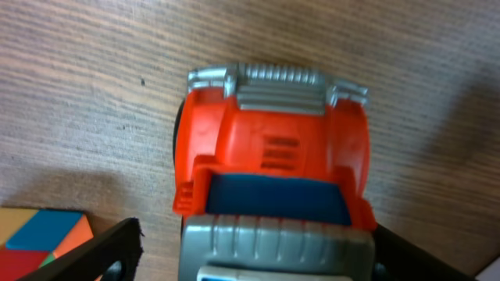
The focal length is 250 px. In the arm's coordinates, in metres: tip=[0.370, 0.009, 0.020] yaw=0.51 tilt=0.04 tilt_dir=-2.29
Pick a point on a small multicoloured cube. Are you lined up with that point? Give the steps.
Small multicoloured cube: at (42, 233)
Going straight down, the gripper lands at: (251, 182)
Offset right in the picture ~ -0.100 m
Offset up in the picture ~ -0.023 m
Picture right, in the arm's axes = (cos(yaw), sin(yaw)) = (cos(0.51), sin(0.51)) = (0.873, 0.488)
Picture up, in the arm's axes = (-sin(yaw), cos(yaw)) = (-0.488, 0.873)
Move = offset right * picture right + offset up * picture up = -0.100 * (0.873, 0.488) + (-0.023) * (-0.488, 0.873) = (-0.076, -0.069) m
New position = tip + move = (0.370, 0.009) + (-0.076, -0.069) = (0.294, -0.060) m
Distance to move = sqrt((-0.076)**2 + (-0.069)**2) = 0.103 m
Lined up (within 0.02 m)? 0.103 >= 0.02, so no
